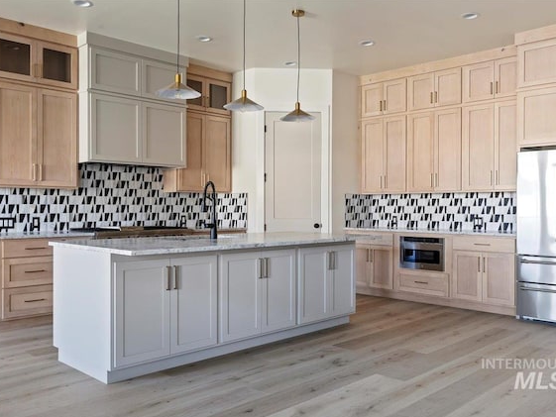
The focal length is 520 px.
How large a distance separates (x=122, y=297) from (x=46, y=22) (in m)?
3.34

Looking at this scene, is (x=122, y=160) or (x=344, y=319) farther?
(x=122, y=160)

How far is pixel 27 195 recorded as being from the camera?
5.55m

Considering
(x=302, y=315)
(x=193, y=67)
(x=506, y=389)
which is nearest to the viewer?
(x=506, y=389)

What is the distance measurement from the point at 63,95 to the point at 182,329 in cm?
324

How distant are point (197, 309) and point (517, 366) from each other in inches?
90.9

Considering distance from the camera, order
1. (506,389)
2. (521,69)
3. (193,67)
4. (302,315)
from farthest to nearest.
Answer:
(193,67) > (521,69) > (302,315) > (506,389)

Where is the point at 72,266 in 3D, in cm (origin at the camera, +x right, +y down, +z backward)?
(-141, 40, -362)

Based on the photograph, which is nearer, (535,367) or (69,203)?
(535,367)

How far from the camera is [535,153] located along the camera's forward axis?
5103 millimetres

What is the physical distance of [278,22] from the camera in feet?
16.9

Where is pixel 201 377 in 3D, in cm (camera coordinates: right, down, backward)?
(-50, 111, -345)

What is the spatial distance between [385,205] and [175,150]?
298cm

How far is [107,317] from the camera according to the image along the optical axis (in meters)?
3.26

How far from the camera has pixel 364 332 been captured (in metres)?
4.69

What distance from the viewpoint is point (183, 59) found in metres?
6.31

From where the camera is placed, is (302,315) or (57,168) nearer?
(302,315)

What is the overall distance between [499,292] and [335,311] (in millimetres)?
1950

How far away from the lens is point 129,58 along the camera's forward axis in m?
5.85

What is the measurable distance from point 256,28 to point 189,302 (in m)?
3.03

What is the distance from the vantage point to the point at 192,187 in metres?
6.73

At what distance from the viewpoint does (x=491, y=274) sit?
5.55m

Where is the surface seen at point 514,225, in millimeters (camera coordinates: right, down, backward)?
(2780, 198, -6097)
